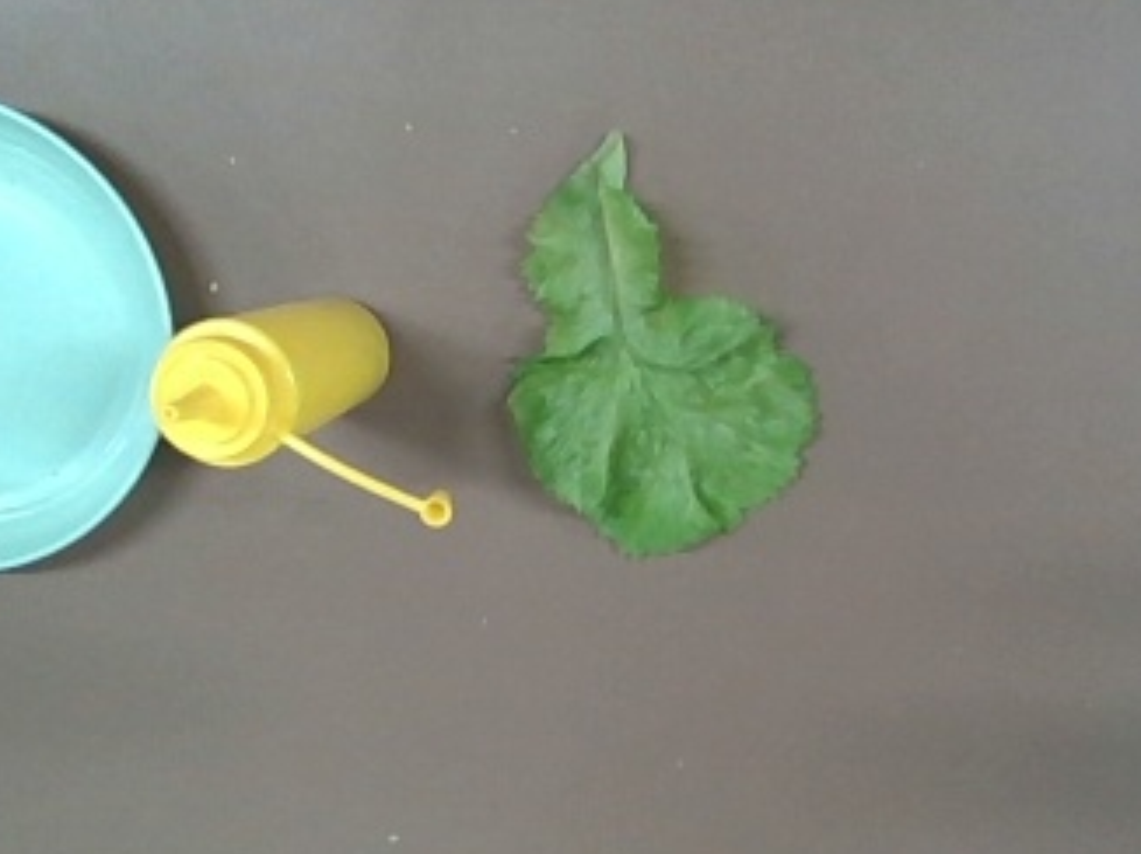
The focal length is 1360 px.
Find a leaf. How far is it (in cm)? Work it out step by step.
Pixel: (666, 418)
Edges: (529, 245), (744, 512)
Size in pixels = sqrt((744 - 529)^2 + (512 - 245)^2) = 343 px
Physical size ≈ 14.3 cm
Distance = focal length * physical size / size in pixels = 1360 * 14.3 / 343 = 56.7 cm
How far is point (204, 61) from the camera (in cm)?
54.9
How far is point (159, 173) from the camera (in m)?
0.558
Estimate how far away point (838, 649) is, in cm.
59.0
